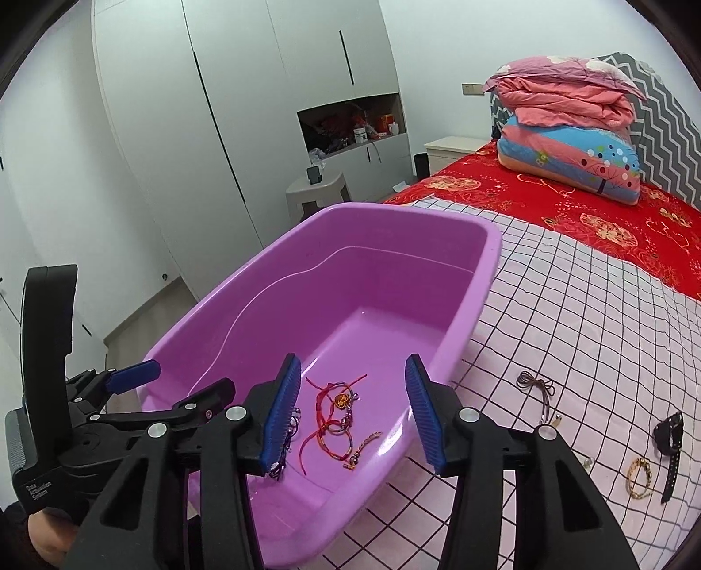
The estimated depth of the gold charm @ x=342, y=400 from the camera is 33.3 cm.
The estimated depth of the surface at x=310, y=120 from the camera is 180.7 cm.
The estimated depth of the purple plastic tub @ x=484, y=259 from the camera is 21.7 cm.
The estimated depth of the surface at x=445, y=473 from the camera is 6.5 cm.
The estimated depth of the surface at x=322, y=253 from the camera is 38.9 cm.
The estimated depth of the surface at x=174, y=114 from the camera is 95.9 cm.
